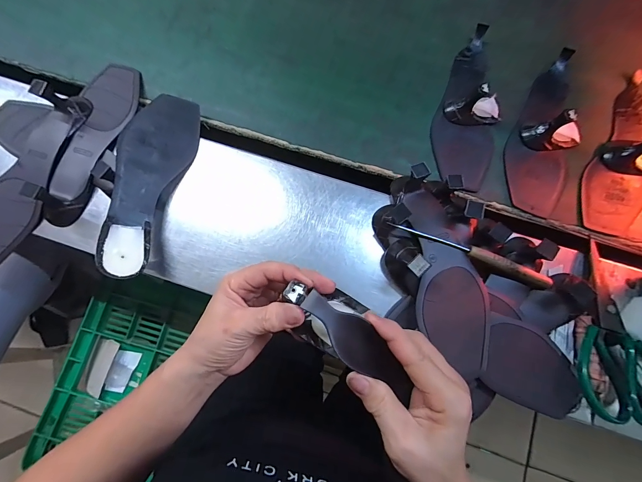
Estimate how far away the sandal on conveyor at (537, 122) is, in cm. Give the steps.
Edges: (574, 49), (517, 209)
Physical span ~ 23.8 cm
Span in pixels = sqrt((574 - 517)**2 + (209 - 49)**2) = 170 px
Focal length ~ 310 px
Distance from the camera = focal length * physical span / span in pixels = 310 * 23.8 / 170 = 43.4 cm
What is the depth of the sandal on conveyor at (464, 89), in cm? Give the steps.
Edges: (482, 22), (453, 177)
Physical span ~ 22.4 cm
Span in pixels = sqrt((482 - 453)**2 + (177 - 22)**2) = 158 px
Distance from the camera = focal length * physical span / span in pixels = 310 * 22.4 / 158 = 43.9 cm
